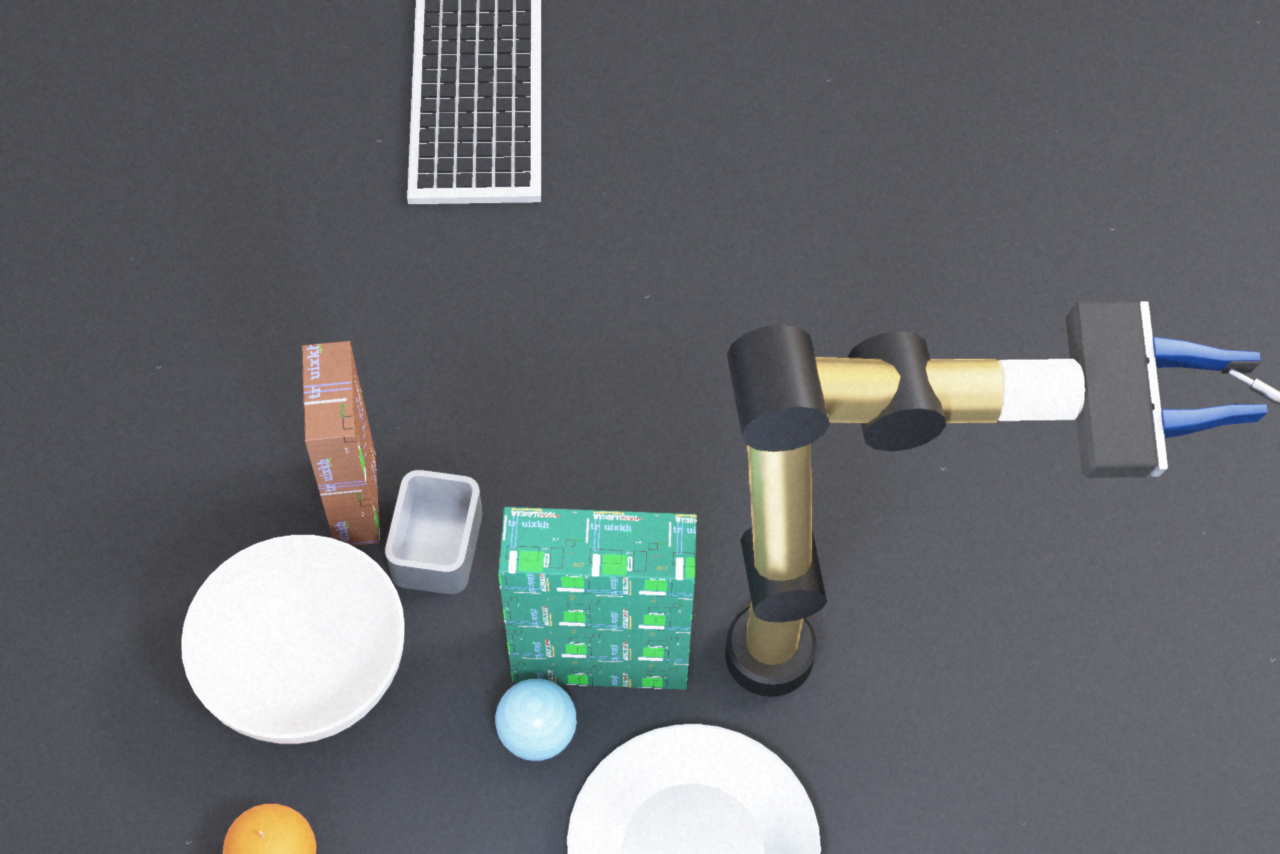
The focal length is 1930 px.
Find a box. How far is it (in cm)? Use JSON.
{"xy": [598, 596], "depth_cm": 148.5}
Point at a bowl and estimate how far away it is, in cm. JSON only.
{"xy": [293, 639], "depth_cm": 165.4}
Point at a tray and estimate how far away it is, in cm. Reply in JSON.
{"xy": [434, 532], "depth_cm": 170.8}
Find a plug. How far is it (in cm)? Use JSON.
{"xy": [1259, 387], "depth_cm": 134.8}
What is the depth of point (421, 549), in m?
1.700
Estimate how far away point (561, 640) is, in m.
1.559
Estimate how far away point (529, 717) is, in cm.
155.5
